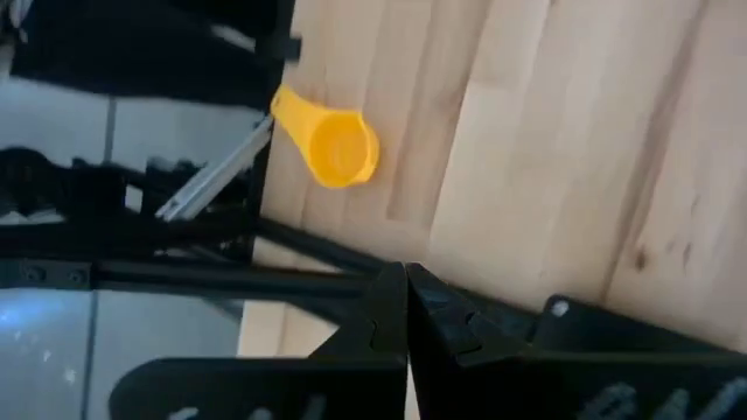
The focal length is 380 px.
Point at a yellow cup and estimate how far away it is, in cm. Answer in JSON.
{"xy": [335, 140], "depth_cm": 33.6}
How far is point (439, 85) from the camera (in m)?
0.32
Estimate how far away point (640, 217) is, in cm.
25.7
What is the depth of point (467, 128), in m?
0.31
